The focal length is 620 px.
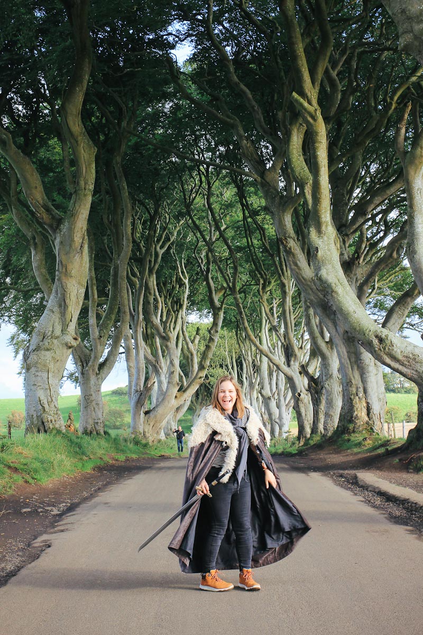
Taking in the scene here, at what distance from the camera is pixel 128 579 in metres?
5.00

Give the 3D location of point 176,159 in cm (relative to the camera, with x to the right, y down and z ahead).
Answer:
(-114, -521, 2041)

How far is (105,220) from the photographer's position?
59.1 ft

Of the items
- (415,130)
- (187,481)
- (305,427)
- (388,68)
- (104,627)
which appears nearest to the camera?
(104,627)

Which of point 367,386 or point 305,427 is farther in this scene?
point 305,427

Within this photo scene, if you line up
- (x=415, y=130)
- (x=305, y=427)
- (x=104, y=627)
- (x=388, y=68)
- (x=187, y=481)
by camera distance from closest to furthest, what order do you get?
(x=104, y=627), (x=187, y=481), (x=415, y=130), (x=388, y=68), (x=305, y=427)

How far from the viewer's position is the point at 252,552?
488 centimetres

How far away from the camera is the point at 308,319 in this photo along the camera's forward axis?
18891 millimetres

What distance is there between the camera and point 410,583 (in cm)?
463

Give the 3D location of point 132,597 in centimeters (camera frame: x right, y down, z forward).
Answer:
(-58, 205, 452)

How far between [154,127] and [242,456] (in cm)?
1543

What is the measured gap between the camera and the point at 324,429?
19219 millimetres

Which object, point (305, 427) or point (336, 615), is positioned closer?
point (336, 615)

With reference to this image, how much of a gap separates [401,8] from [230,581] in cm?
702

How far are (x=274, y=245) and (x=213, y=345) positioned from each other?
4584 mm

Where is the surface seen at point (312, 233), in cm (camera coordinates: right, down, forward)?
(185, -153, 1127)

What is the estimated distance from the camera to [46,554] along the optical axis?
5914mm

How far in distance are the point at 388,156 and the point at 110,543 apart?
14715mm

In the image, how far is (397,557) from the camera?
5.41 meters

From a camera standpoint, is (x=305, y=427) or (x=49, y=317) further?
(x=305, y=427)

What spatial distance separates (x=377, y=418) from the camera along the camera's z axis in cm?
1634

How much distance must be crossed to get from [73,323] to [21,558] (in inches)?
335

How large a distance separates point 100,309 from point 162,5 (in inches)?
524
